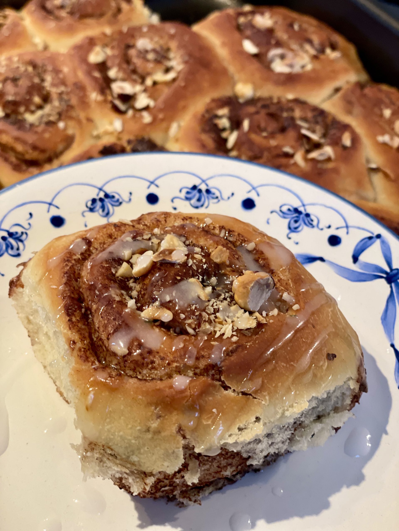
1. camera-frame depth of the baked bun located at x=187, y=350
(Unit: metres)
Maybe 0.154 metres.
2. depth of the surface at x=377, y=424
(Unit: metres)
Maybe 0.181 metres.
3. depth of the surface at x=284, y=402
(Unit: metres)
Maybe 0.155 metres.
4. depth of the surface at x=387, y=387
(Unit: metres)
Maybe 0.187 metres.
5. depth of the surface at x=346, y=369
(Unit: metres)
Maybe 0.162 metres.
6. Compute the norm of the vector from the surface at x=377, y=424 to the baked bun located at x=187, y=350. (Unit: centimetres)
Roughly 6.8 centimetres in a straight line.
